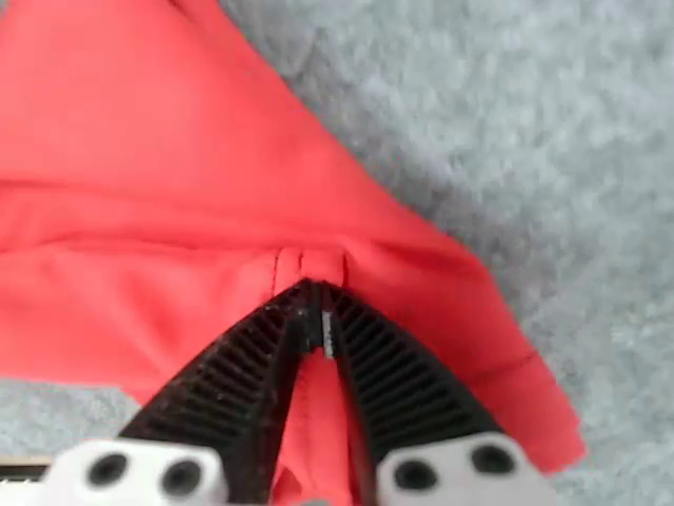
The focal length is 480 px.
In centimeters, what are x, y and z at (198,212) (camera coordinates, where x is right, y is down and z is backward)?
(-3.8, -1.0, -13.5)

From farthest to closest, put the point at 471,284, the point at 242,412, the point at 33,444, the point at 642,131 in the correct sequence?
the point at 33,444 → the point at 471,284 → the point at 642,131 → the point at 242,412

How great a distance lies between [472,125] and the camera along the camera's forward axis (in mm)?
115

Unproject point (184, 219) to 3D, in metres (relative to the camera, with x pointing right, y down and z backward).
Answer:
(-0.042, -0.008, -0.138)

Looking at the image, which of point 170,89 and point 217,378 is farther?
point 170,89

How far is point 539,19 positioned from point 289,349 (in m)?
0.09

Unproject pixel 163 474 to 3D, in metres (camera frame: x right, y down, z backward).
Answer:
(-0.026, 0.035, -0.073)

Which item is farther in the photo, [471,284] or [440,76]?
[471,284]

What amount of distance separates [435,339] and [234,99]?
0.09m

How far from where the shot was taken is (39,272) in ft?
0.51

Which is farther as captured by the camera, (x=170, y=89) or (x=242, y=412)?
(x=170, y=89)

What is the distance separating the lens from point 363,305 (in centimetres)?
11.9

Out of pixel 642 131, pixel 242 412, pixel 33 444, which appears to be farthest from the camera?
pixel 33 444

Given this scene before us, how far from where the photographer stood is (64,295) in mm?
159

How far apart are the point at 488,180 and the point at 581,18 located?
40 mm

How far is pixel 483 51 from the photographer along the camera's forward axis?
0.11 metres

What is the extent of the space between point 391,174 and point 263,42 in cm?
4.5

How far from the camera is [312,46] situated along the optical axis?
111 mm

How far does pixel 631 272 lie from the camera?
0.13 meters

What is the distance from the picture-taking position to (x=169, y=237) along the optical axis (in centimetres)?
14.3

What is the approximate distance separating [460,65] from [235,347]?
0.265ft

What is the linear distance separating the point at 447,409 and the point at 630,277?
79mm

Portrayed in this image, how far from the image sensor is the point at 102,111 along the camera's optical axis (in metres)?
0.12
